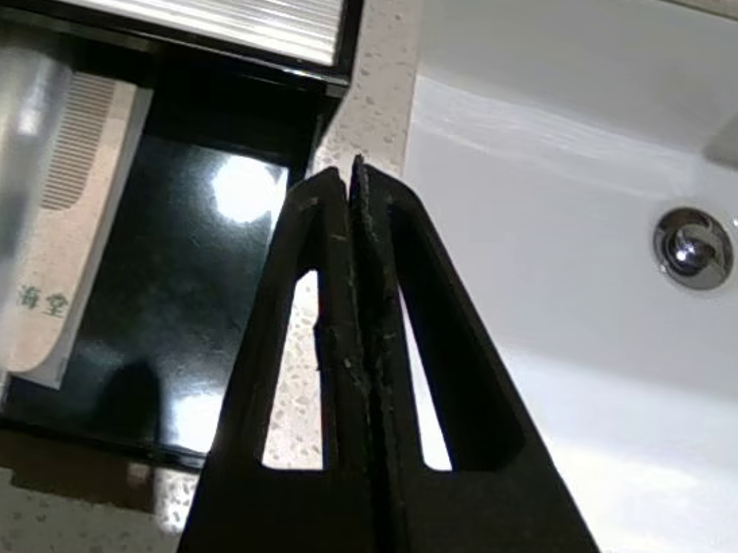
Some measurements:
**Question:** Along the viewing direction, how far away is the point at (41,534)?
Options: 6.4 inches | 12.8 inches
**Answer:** 12.8 inches

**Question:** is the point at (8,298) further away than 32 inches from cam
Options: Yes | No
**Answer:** No

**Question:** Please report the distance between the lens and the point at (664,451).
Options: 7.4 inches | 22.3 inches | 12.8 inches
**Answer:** 22.3 inches

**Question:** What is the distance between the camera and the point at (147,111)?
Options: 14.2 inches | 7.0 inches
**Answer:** 14.2 inches

